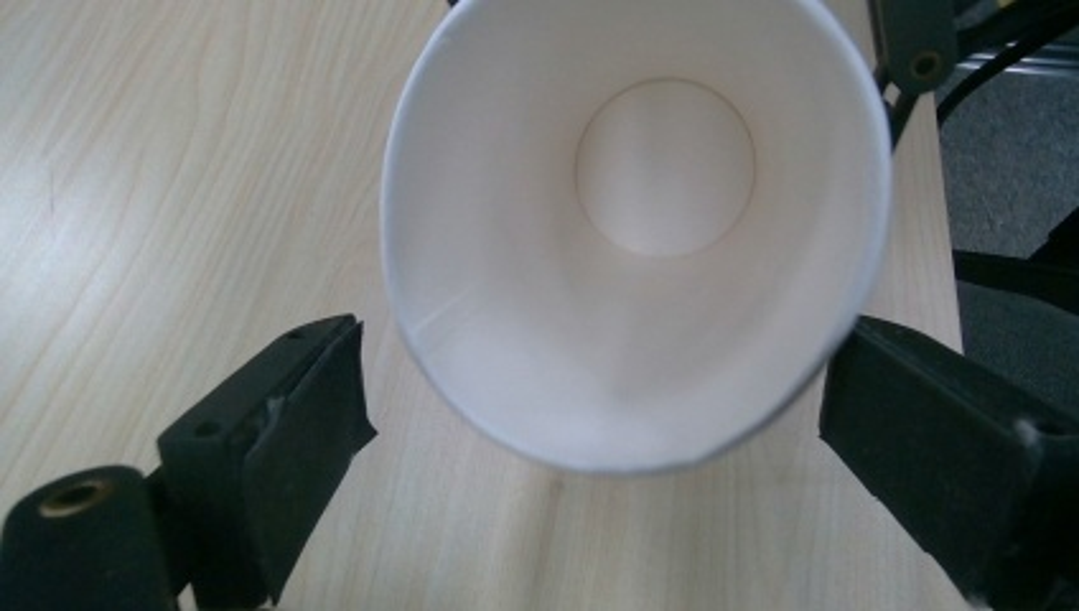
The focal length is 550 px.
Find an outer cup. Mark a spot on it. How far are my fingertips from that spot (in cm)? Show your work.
Where the fingertips would meet: pixel (586, 342), depth ≈ 11.4 cm
Outer cup: pixel (624, 319), depth ≈ 12.5 cm
Forward = object depth - fingertip depth = 12.5 - 11.4 = 1.1 cm
Right of the fingertips ≈ 1.0 cm
Down from the fingertips ≈ -0.4 cm
Total distance = sqrt(forward^2 + right^2 + down^2) = sqrt(1.1^2 + 1.0^2 + (-0.4)^2) = 1.5 cm
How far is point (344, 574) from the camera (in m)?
0.195
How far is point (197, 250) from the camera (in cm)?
24.7
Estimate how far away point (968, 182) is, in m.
0.924
